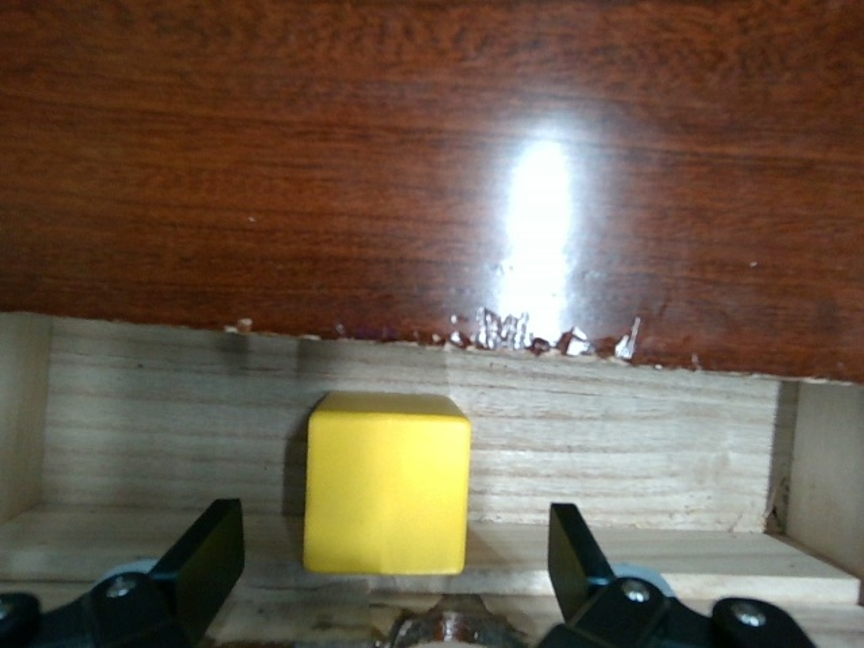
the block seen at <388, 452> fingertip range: 22 millimetres.
